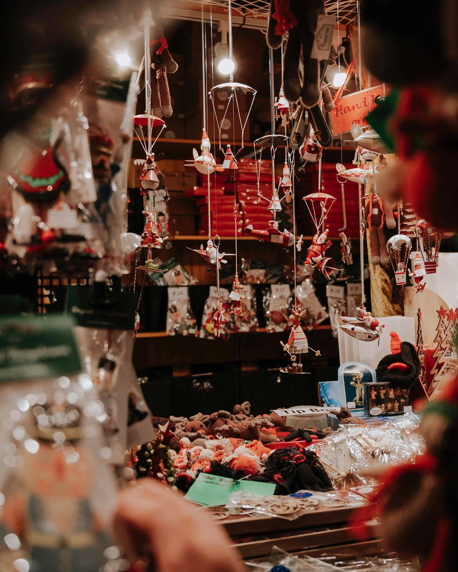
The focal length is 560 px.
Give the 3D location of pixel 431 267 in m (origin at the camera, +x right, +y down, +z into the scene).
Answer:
(1.18, -0.11, 3.24)

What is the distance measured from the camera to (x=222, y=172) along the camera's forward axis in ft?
14.0

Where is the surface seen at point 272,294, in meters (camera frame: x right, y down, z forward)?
(0.34, 0.07, 4.38)

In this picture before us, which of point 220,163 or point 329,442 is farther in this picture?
point 220,163

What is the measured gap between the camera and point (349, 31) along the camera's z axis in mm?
3822

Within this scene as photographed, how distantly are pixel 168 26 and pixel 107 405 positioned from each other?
227cm

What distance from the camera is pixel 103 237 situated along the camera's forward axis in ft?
2.19

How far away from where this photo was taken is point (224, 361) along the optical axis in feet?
15.3

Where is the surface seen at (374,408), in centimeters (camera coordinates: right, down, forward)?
(69, 58, 263)

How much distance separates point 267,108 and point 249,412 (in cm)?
264

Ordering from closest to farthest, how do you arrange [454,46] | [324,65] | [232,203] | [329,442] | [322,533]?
[454,46] < [324,65] < [322,533] < [329,442] < [232,203]

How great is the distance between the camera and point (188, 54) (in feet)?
14.3

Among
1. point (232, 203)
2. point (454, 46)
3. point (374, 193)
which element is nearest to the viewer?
point (454, 46)

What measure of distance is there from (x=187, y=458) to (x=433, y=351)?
2290mm

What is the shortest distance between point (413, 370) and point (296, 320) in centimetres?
62

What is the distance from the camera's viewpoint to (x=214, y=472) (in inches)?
67.1

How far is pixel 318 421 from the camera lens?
265 centimetres

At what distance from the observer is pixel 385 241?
10.9ft

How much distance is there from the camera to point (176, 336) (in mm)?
4492

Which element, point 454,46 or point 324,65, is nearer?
point 454,46

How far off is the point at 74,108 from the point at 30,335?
27 centimetres

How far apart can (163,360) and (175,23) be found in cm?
261
